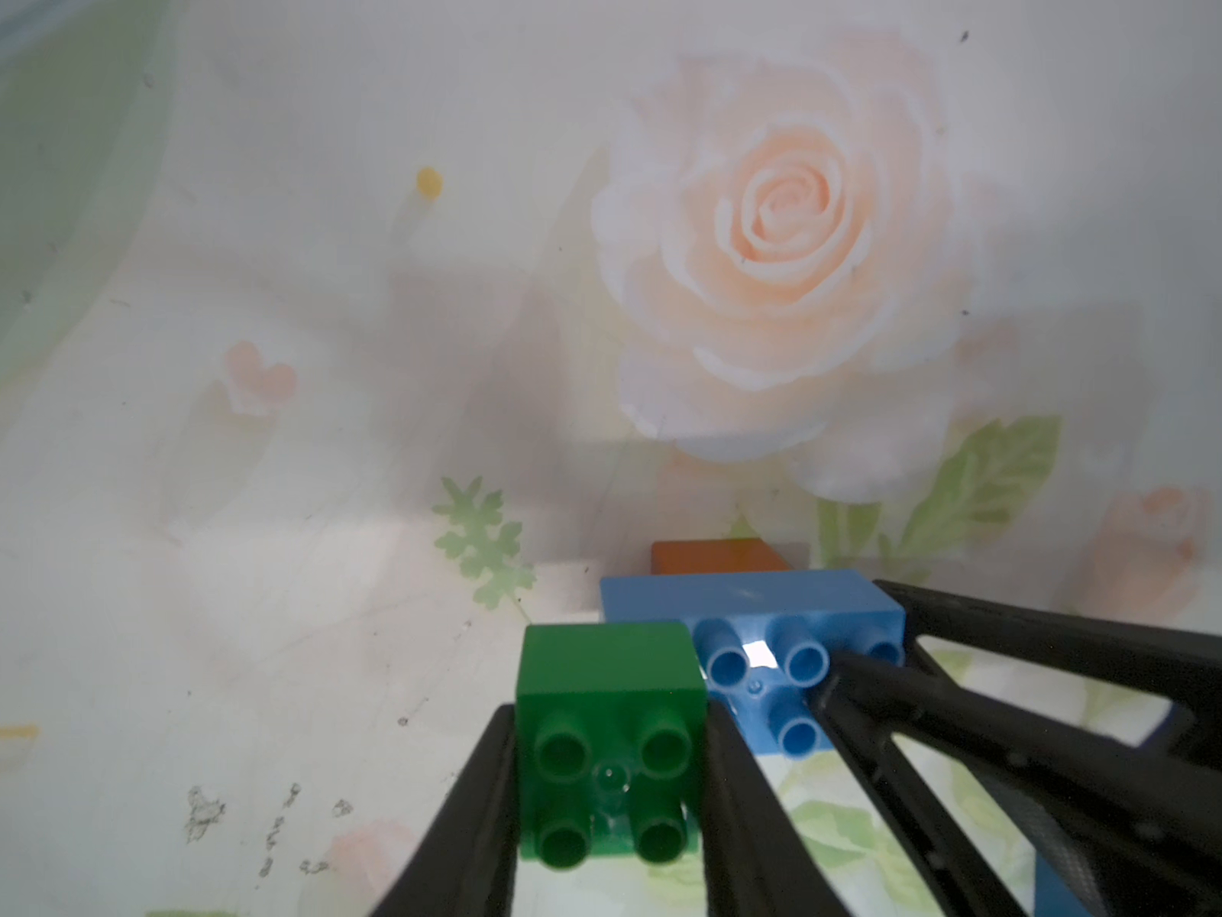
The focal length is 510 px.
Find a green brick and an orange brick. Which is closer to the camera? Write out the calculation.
Green brick: pixel (612, 685), depth ≈ 8.3 cm
Orange brick: pixel (734, 555), depth ≈ 14.3 cm
Compare the depths: 8.3 < 14.3
Answer: green brick
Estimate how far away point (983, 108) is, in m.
0.134
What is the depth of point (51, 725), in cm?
13.6
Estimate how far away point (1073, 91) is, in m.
0.136
